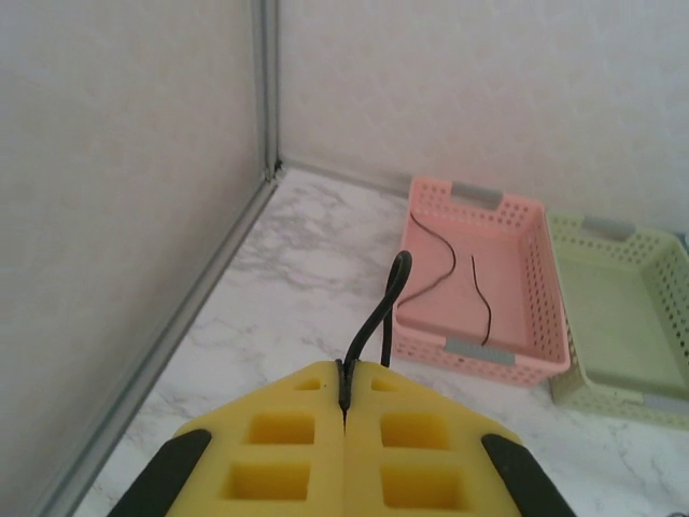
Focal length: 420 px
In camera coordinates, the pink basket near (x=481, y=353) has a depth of 47.0 centimeters.
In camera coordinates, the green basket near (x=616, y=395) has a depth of 45.2 centimeters.
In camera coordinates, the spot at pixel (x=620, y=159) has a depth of 61.9 centimeters.
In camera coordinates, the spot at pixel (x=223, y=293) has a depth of 58.3 centimeters.
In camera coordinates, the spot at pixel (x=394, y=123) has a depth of 68.9 centimeters.
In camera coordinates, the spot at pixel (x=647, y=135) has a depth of 58.2 centimeters.
